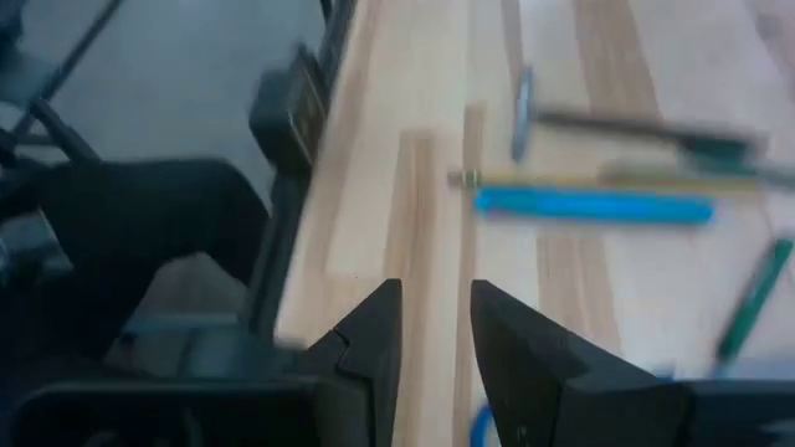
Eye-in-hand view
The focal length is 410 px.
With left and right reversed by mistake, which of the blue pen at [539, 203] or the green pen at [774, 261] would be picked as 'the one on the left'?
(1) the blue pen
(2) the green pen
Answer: 2
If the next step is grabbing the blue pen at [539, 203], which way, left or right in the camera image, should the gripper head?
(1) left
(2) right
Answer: 2
